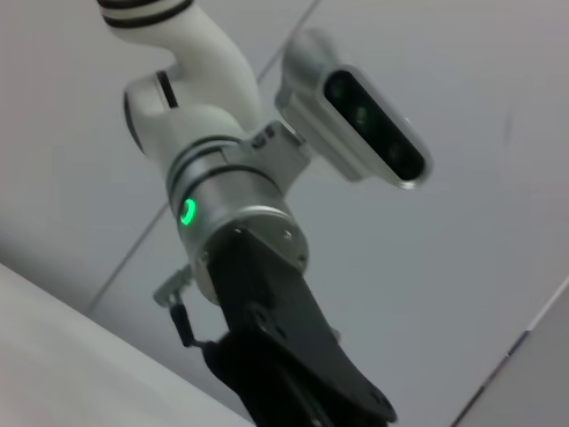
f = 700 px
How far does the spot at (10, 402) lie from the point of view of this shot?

That's 21.3 inches.

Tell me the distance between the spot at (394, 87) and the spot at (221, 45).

I get 16.0 inches.

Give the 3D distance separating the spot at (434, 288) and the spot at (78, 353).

Looks like 17.0 inches.

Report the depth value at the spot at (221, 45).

17.6 inches or so.

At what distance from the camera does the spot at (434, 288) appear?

Around 34.4 inches.

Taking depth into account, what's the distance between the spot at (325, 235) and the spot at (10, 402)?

I'd say 16.2 inches.

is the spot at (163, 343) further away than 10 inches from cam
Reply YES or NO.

YES

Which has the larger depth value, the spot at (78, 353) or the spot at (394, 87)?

The spot at (394, 87) is the farther one.

